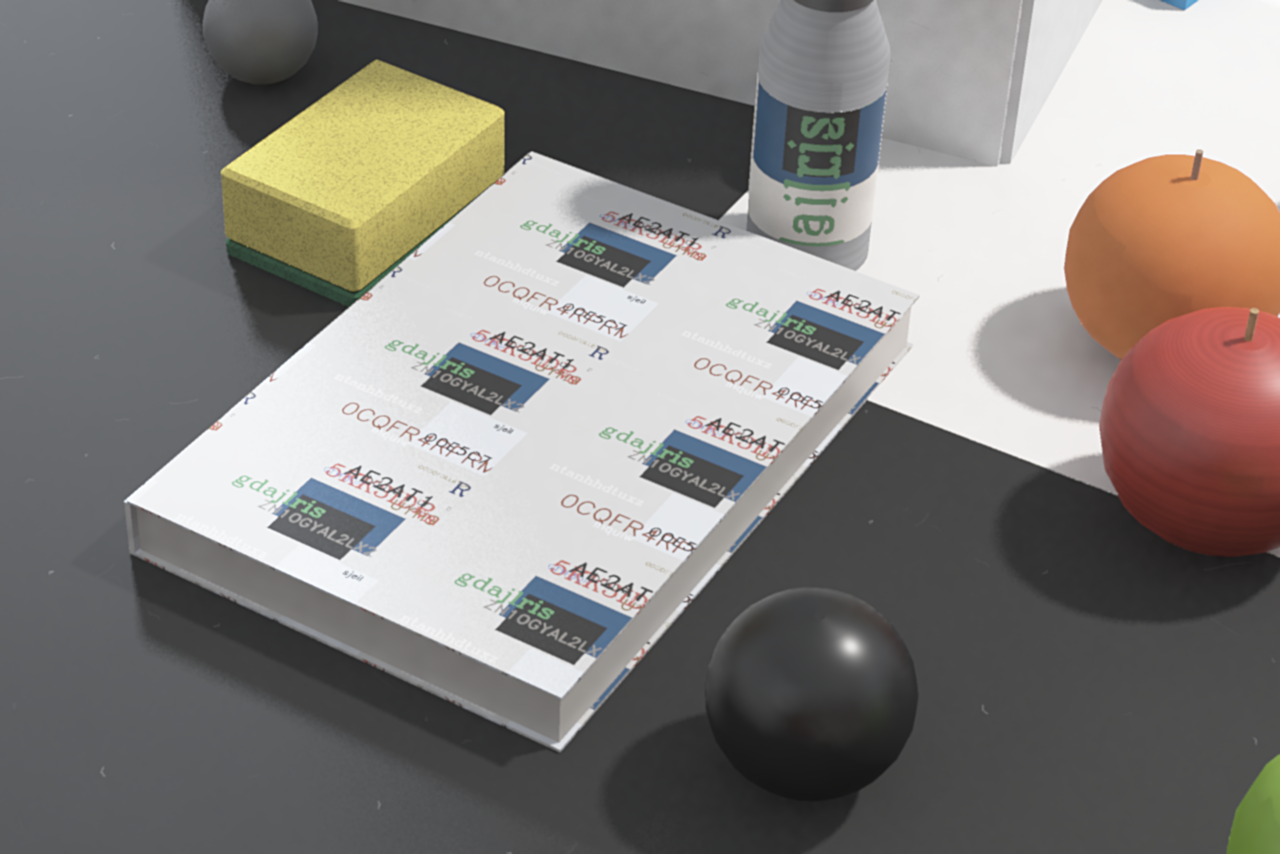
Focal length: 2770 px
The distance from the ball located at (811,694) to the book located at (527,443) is 15.3 cm.
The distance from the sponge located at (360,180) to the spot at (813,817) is 28.3 cm.
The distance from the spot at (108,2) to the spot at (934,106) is 31.8 cm.
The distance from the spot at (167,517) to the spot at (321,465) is 4.9 cm.
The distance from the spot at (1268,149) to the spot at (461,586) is 38.7 cm.
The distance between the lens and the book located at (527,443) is 82.7 cm.
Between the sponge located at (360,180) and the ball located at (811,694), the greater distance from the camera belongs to the sponge.
